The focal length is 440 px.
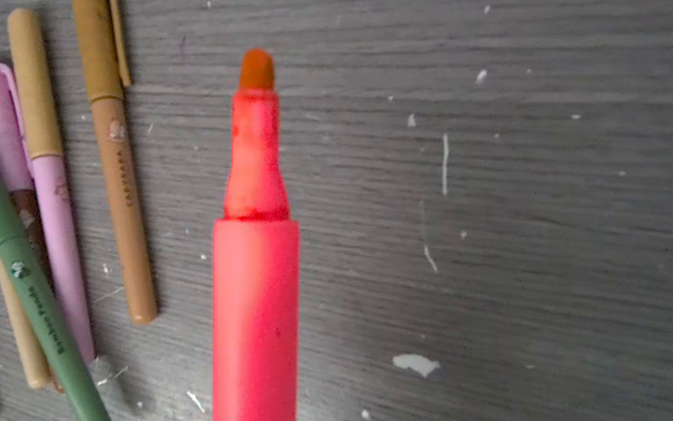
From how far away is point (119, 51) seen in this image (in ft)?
0.526

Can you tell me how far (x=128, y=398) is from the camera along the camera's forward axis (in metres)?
0.158

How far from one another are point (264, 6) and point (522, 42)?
0.080 meters

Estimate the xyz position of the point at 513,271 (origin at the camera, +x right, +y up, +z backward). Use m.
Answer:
(0.048, -0.017, -0.136)

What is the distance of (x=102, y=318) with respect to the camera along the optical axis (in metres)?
0.162

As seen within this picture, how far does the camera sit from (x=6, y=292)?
161 millimetres

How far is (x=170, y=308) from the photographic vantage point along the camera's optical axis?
0.514 ft

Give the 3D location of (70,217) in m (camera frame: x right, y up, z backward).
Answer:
(-0.107, -0.002, -0.163)

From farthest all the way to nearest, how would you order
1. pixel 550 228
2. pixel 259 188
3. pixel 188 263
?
pixel 188 263 > pixel 550 228 > pixel 259 188

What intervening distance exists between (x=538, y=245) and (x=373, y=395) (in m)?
0.063

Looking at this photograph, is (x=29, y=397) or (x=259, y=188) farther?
(x=29, y=397)

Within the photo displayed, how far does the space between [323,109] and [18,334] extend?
0.147 metres

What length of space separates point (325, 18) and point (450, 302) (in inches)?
3.65

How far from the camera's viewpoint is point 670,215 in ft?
0.428

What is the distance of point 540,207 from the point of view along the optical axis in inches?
5.36

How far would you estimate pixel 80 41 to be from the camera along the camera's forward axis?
15.7 cm

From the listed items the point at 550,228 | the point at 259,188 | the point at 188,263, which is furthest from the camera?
the point at 188,263

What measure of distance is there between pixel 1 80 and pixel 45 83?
25mm

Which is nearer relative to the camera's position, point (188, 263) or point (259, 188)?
point (259, 188)

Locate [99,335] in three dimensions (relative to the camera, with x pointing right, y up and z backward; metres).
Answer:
(-0.096, -0.048, -0.162)

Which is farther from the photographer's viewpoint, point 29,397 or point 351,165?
point 29,397

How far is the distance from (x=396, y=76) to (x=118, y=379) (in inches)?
5.70

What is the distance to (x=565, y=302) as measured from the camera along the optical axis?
0.438ft
